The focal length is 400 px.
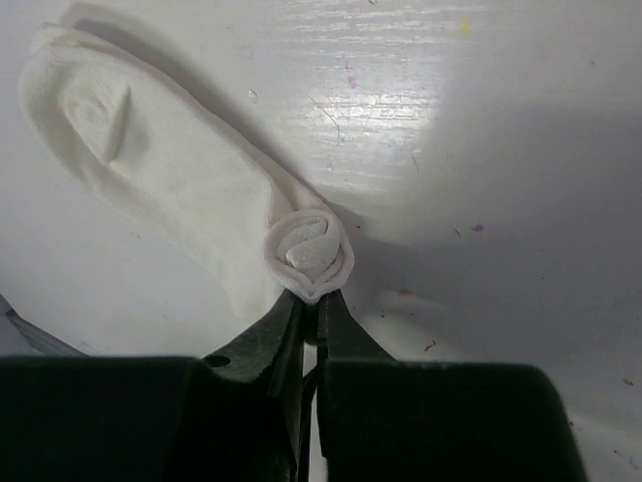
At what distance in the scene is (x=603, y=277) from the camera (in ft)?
0.342

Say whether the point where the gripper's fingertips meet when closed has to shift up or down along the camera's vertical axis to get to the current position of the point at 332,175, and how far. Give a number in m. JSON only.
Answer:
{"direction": "up", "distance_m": 0.040}

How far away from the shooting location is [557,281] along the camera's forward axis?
112 millimetres

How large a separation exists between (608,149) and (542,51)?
0.087 feet

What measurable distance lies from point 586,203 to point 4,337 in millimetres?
767

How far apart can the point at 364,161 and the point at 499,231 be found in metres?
0.044

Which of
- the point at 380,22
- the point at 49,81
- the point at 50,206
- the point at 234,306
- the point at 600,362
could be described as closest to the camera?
the point at 380,22

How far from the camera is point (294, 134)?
0.423ft

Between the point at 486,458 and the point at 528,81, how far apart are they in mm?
85

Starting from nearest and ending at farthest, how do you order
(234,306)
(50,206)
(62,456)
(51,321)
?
(62,456), (234,306), (50,206), (51,321)

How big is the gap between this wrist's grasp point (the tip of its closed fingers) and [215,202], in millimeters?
57

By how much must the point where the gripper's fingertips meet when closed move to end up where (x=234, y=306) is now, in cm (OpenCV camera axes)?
(-4.3, 1.6, 5.3)

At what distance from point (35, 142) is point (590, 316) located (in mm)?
284

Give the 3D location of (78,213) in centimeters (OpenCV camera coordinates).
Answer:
(-16.3, -1.7, 25.5)

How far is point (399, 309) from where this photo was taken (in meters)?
0.152

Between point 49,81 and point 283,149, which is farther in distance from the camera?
point 49,81

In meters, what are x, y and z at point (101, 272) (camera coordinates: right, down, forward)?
(-0.172, 0.025, 0.296)

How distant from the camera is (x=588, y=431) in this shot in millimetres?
138

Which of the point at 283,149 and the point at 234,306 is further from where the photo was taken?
the point at 234,306

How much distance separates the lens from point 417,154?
11.1cm

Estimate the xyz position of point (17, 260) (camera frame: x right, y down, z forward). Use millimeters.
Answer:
(-323, 22, 404)

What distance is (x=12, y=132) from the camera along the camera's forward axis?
0.235 m

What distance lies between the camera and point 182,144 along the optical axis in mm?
154

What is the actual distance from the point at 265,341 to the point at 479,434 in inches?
2.46

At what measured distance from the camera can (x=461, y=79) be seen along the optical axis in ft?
0.309

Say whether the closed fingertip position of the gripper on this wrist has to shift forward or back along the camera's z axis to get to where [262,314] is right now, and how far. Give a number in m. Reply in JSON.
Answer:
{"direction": "forward", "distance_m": 0.043}
